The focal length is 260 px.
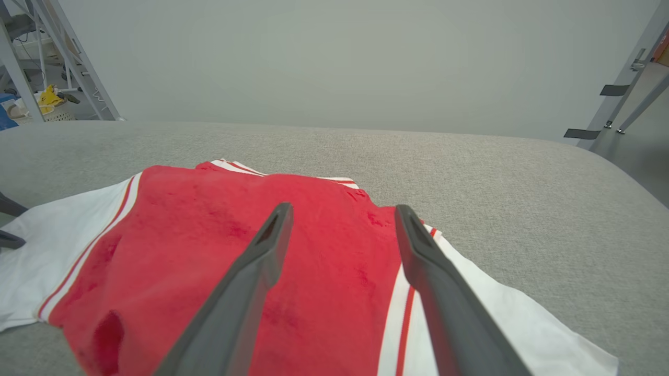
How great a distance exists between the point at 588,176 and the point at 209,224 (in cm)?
39.8

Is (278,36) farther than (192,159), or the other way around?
(278,36)

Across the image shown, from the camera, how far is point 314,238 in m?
0.172

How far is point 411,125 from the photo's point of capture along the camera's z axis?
567 millimetres

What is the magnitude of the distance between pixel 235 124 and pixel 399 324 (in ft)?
1.223

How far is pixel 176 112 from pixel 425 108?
0.634 m

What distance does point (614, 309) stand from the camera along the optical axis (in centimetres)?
16.3

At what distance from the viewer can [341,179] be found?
26.7 cm

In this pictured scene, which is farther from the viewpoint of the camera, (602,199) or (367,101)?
(367,101)

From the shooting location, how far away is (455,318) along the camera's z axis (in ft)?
0.201

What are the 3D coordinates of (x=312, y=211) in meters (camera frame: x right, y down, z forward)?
(-0.015, 0.018, 0.189)

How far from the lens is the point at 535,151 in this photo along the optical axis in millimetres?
330

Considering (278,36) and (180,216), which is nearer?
(180,216)

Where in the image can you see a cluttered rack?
(58, 50)

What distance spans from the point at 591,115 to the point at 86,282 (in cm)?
77.9

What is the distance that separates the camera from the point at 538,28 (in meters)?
0.413

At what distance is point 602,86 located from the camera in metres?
0.448

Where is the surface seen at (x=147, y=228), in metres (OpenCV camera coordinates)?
(-0.128, 0.029, 0.173)
